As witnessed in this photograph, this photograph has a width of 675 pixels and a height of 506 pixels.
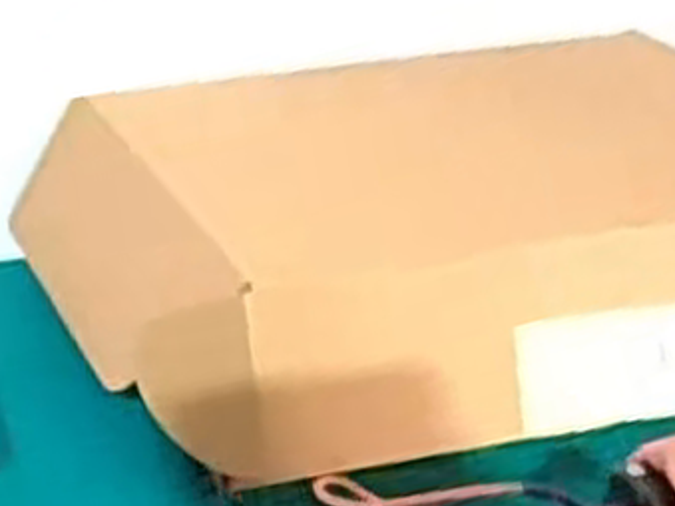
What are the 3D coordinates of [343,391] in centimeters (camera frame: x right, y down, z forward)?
(0.2, 6.0, 65.2)

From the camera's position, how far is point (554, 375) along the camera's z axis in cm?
67.2

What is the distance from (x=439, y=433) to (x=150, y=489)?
129 millimetres

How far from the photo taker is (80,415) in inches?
27.31

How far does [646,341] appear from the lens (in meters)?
0.694

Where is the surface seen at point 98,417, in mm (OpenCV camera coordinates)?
(-112, 77, 692)

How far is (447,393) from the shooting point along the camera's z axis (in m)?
0.674

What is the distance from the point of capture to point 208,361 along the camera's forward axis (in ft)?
2.060

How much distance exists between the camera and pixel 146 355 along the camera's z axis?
643 mm

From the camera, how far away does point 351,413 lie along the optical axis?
65.3 centimetres

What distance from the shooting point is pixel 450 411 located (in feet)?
2.202

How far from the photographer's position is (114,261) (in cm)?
69.5

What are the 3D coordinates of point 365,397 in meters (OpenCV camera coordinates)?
(0.012, 0.063, 0.656)
